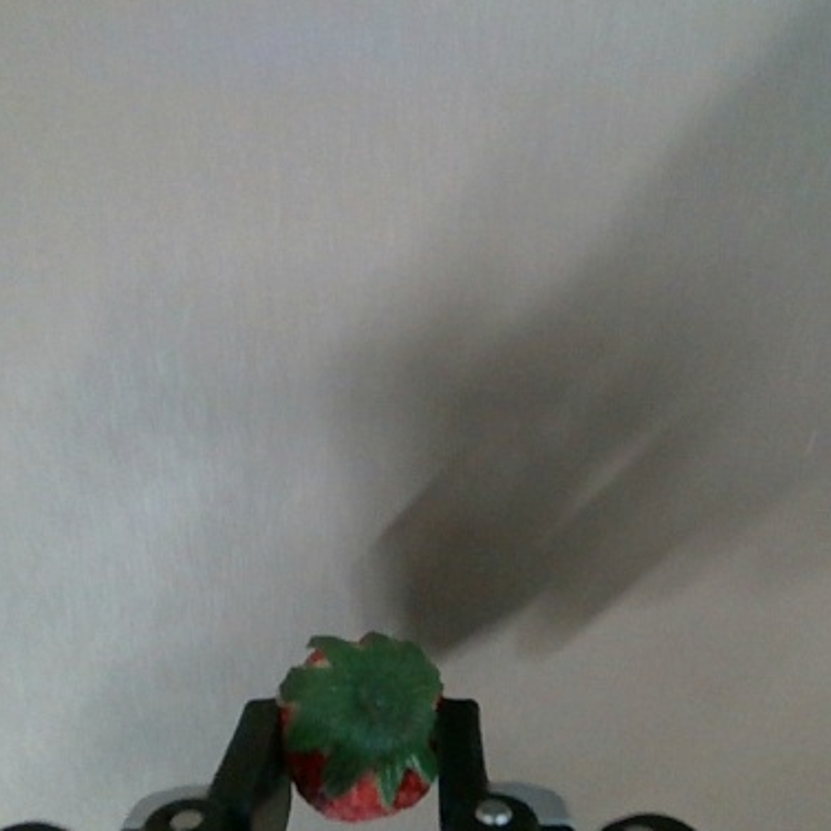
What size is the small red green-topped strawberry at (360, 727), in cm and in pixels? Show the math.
Physical size ≈ 3.0 cm
Edges: (360, 640), (360, 821)
Size in pixels = 821 - 640 = 181 px
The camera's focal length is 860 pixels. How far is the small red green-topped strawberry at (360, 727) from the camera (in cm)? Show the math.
Depth = focal length * physical size / size in pixels = 860 * 3.0 / 181 = 14.3 cm
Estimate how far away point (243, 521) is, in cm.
18.6
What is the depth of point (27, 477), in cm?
18.7
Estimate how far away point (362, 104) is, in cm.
15.7
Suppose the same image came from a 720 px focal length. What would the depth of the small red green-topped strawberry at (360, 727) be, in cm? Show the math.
Depth = focal length * physical size / size in pixels = 720 * 3.0 / 181 = 11.9 cm
